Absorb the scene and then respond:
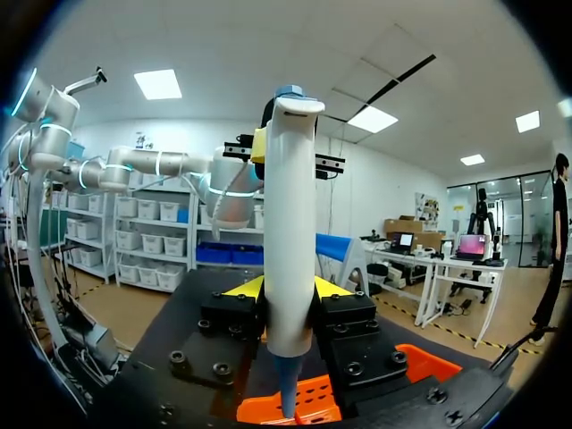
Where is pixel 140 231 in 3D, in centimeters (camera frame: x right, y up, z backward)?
(-218.1, -31.4, -211.7)

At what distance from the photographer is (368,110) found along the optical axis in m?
2.173

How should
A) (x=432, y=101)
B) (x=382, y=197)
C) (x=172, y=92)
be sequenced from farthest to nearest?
(x=382, y=197) → (x=172, y=92) → (x=432, y=101)

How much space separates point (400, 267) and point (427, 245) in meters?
0.656

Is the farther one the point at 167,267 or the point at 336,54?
the point at 167,267

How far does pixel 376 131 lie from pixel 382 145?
636mm

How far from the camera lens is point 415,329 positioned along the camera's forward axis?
4.331ft

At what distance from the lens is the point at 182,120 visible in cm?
245.2

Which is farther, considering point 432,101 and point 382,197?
point 382,197

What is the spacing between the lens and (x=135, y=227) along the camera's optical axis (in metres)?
2.093

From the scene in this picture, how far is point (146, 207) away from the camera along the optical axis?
1826mm

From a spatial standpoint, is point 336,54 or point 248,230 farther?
point 248,230

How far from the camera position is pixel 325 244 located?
60.6 centimetres

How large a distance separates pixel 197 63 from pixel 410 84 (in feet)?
7.744

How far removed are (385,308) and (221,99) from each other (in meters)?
3.507

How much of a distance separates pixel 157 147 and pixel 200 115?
0.857m

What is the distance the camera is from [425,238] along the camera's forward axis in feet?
8.909

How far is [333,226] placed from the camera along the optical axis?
3.076 m

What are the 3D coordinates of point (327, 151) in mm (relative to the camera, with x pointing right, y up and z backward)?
(658, 1014, -3148)

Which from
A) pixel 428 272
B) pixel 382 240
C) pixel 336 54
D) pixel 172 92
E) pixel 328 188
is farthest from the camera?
pixel 328 188

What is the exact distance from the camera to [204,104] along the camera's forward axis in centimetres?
218.5

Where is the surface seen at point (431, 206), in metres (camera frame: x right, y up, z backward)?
(3.761, 0.071, -3.996)

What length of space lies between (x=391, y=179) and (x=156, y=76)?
14.502 ft
